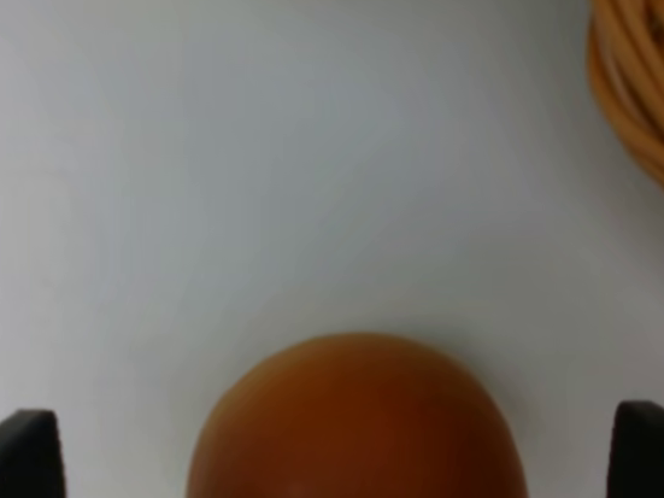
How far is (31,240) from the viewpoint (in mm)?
178

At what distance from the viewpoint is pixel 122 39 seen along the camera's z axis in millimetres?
182

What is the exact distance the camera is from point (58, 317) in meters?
0.177

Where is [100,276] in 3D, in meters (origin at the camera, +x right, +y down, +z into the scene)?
(-0.057, 0.007, 0.179)

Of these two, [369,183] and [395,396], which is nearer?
[395,396]

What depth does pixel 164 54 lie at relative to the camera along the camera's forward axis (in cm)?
18.3

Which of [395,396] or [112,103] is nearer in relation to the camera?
[395,396]

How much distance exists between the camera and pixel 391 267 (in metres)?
0.187

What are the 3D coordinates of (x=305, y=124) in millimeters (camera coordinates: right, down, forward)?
(-7, -32, 187)

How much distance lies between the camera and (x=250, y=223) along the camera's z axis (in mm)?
184

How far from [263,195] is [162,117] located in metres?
0.032

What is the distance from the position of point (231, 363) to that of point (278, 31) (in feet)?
0.280

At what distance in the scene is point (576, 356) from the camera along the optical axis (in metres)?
0.191

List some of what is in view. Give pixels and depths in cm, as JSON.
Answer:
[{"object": "fruit", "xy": [357, 441], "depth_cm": 14.5}]

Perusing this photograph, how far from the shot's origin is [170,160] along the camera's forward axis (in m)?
0.182

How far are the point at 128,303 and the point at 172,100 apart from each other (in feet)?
0.171

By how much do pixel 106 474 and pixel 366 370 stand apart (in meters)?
0.072
